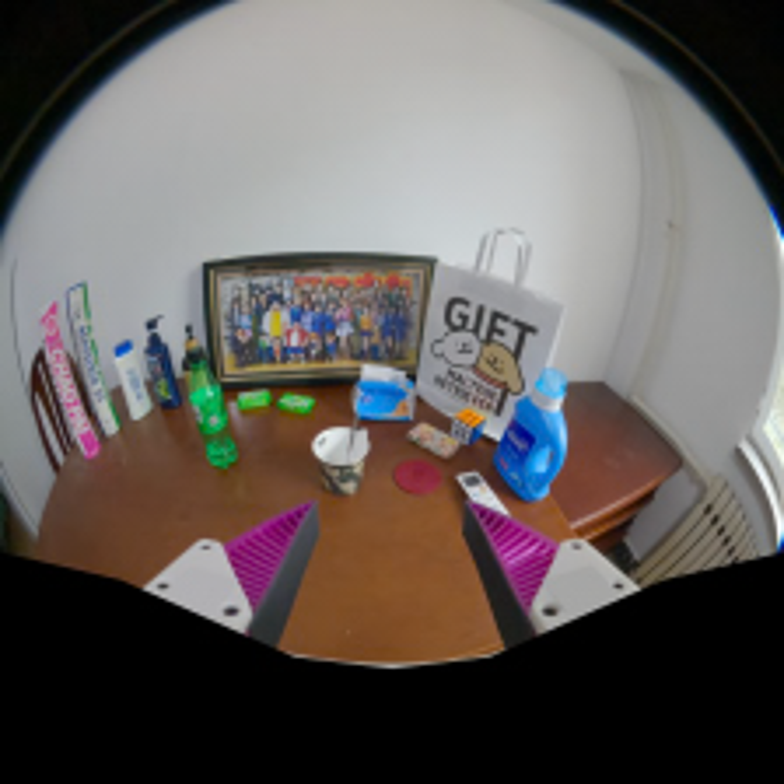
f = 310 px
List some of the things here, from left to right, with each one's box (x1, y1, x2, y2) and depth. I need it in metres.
- dark blue pump bottle: [144, 315, 182, 410], 0.581 m
- green soda bottle: [186, 346, 238, 469], 0.444 m
- framed group photo: [203, 252, 438, 388], 0.753 m
- green small box: [238, 388, 273, 410], 0.700 m
- green small box: [276, 392, 315, 413], 0.708 m
- paper cup: [312, 427, 371, 497], 0.543 m
- blue tissue pack: [357, 378, 416, 420], 0.708 m
- red round coaster: [392, 458, 441, 494], 0.570 m
- white gift bag: [416, 228, 564, 441], 0.624 m
- white remote control: [455, 472, 508, 514], 0.555 m
- blue detergent bottle: [494, 368, 567, 500], 0.507 m

